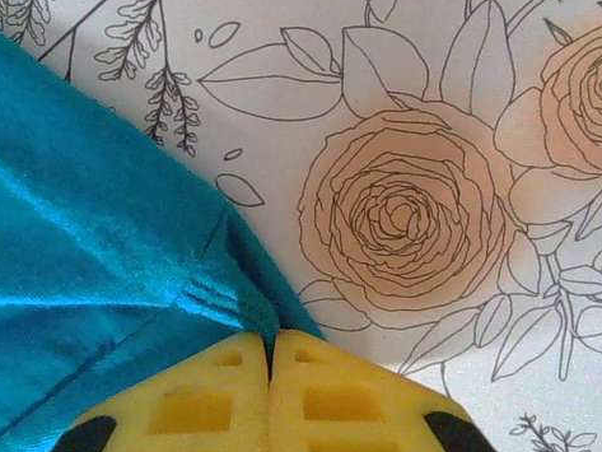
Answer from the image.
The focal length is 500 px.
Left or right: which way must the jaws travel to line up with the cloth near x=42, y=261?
left
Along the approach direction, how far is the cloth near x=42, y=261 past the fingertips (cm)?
0.6
